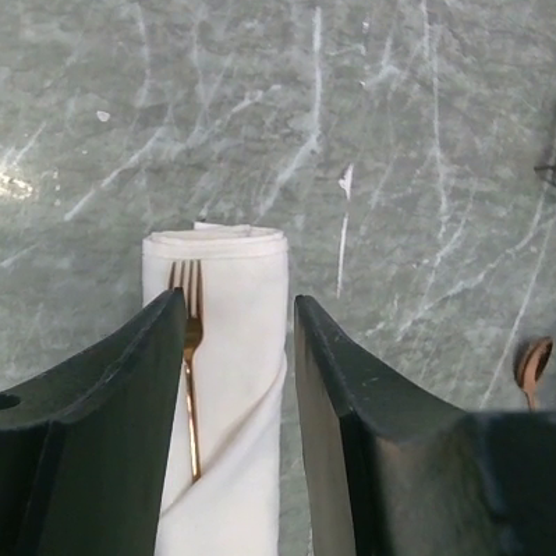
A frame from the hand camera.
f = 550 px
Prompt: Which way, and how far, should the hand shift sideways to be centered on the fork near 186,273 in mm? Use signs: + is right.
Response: -40

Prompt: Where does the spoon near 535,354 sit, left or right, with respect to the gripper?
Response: right

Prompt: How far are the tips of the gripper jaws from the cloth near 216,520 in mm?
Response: 246

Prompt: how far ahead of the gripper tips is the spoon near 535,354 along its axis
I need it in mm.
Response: 147

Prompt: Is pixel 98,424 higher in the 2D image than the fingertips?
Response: no

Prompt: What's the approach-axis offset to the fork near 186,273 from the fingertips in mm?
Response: 112

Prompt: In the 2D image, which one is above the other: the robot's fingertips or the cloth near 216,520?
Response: the robot's fingertips

